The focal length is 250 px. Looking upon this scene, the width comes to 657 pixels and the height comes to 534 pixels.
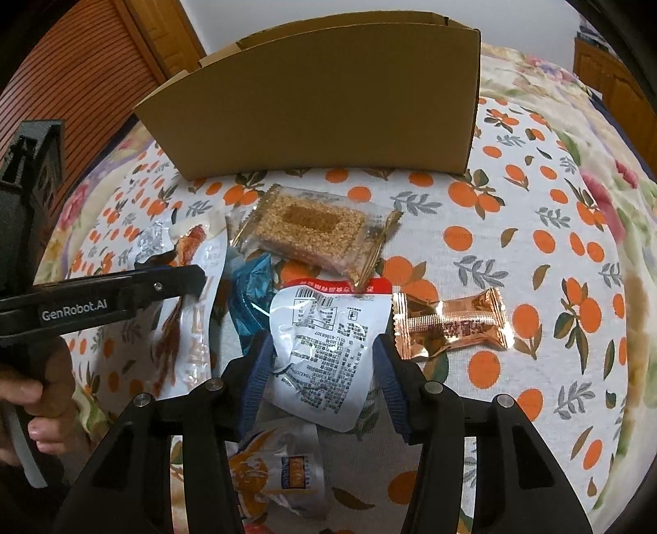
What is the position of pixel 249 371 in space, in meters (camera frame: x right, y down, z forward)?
(-0.027, 0.037, 0.086)

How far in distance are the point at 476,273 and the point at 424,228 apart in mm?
48

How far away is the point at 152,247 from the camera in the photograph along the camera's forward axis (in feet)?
0.66

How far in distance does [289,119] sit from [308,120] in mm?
16

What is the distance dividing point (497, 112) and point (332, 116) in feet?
0.81

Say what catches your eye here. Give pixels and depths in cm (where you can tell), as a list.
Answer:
- red top band (375, 286)
- copper foil bar wrapper (452, 325): 11.7 cm

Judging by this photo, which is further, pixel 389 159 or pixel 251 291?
pixel 389 159

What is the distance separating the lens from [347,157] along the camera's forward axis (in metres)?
0.20

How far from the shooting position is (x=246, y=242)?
182 mm

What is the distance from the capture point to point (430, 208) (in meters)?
0.17

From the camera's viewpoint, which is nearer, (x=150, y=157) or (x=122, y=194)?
(x=122, y=194)

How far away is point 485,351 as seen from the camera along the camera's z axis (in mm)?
115

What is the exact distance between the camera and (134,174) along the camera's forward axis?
36.0 centimetres

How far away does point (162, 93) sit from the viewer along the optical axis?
5.84 inches

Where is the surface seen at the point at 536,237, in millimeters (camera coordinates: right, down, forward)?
(159, -26, 135)

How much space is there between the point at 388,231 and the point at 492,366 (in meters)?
0.10

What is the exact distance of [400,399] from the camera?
0.246 feet

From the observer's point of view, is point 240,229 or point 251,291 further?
point 240,229
